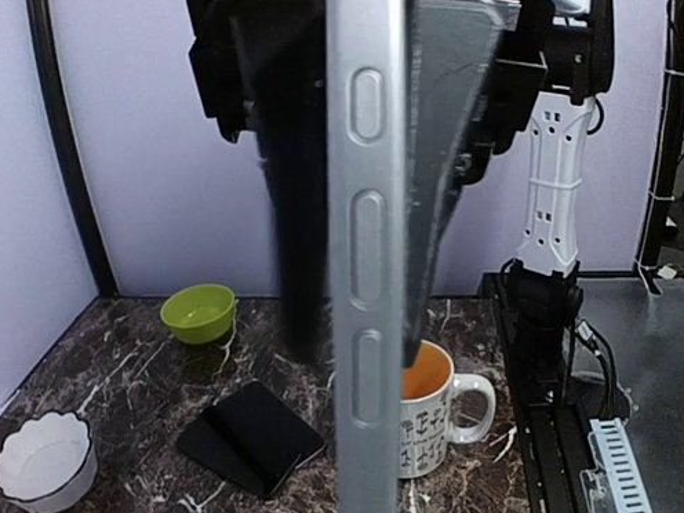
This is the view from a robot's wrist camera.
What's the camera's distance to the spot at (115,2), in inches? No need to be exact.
25 inches
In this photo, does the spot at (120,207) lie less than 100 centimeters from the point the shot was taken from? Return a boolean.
True
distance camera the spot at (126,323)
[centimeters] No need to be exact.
73 centimeters
